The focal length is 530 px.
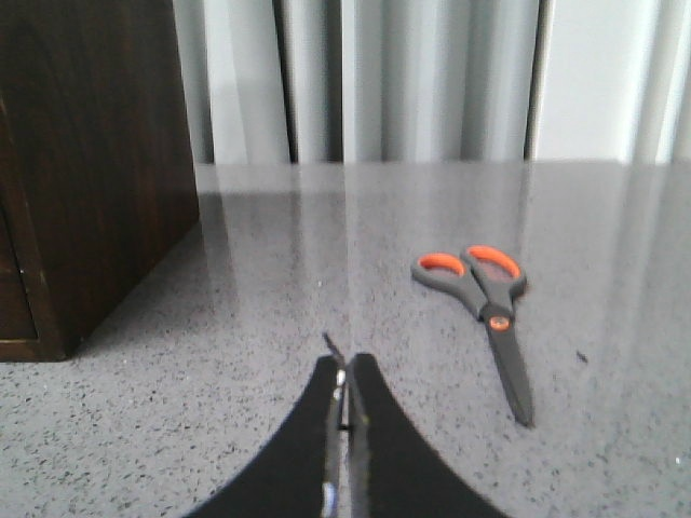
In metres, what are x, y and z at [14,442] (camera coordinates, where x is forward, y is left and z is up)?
(0.243, 0.153, -0.089)

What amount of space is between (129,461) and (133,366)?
0.075m

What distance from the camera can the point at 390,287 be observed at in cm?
38.0

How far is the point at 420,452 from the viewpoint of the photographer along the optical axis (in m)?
0.077

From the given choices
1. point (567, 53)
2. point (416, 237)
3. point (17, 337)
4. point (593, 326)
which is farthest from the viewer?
point (567, 53)

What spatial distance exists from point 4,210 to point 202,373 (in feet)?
0.420

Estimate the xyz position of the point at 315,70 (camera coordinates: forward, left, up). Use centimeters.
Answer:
(71.6, 4.6, 23.9)

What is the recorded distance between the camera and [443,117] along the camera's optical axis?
0.727 m

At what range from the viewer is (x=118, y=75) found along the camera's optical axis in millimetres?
356

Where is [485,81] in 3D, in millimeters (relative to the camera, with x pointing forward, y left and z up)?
(725, -185, 227)

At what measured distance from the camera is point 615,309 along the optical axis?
343 millimetres

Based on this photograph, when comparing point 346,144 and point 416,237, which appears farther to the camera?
point 346,144

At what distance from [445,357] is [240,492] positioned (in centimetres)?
24.2

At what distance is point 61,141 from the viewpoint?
0.955 feet

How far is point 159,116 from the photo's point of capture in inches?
16.66

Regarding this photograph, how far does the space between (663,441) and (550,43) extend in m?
0.580

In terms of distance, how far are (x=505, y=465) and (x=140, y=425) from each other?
6.57 inches

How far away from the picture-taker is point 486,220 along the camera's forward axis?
0.510 metres

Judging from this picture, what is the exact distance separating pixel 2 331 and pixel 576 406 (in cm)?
30.3

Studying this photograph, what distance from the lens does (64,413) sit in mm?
261

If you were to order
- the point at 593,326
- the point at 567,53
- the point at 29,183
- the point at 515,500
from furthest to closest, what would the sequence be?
1. the point at 567,53
2. the point at 593,326
3. the point at 29,183
4. the point at 515,500

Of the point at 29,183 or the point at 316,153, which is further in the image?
the point at 316,153

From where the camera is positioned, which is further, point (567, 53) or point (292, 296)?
point (567, 53)
